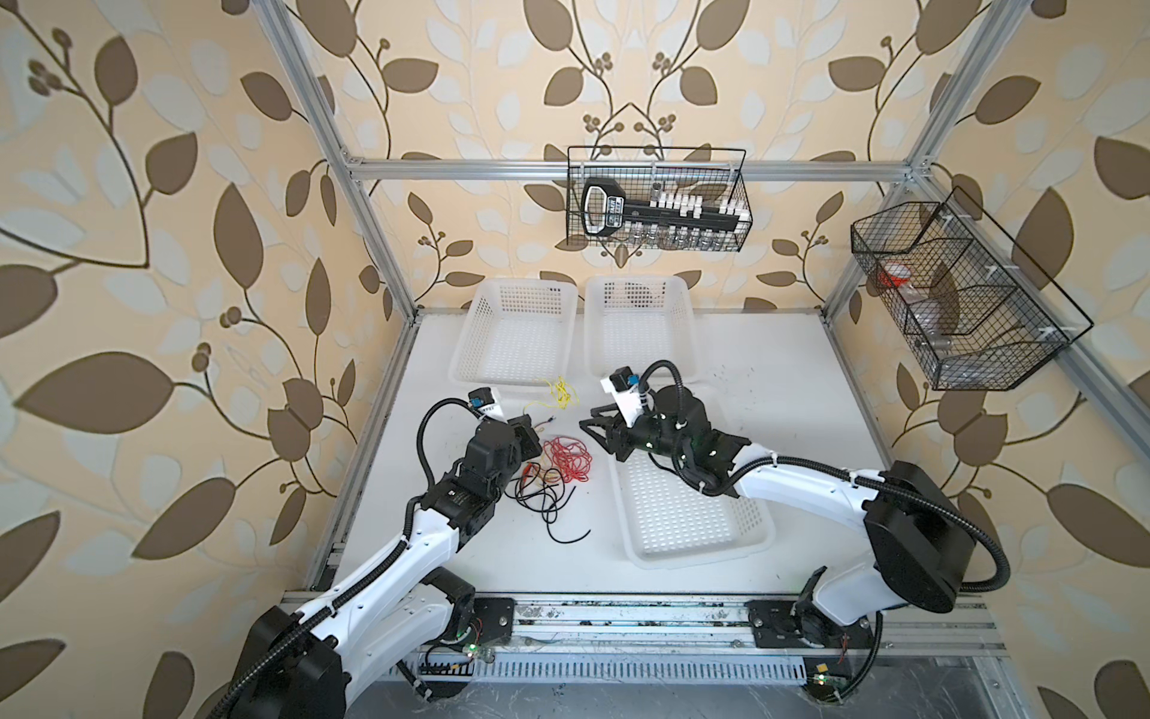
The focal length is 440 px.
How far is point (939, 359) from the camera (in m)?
0.639
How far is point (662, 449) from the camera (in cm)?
68.0
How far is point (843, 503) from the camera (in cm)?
47.8
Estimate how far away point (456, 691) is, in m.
0.695
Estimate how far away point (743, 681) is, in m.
0.704
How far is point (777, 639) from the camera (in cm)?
73.9
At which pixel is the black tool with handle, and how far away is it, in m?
(606, 211), 0.857 m
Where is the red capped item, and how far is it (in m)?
(893, 275), 0.817 m
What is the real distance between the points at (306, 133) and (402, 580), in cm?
84.3
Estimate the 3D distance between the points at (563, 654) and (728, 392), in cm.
64.2
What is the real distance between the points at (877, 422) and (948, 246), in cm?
44.0
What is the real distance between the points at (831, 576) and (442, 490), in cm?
56.8
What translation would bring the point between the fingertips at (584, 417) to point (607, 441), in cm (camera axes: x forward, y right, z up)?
-6.8, 3.7, -3.0
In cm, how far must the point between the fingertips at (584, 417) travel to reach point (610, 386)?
11.5
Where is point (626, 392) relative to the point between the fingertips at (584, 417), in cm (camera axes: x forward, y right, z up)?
-9.6, 6.7, 5.3
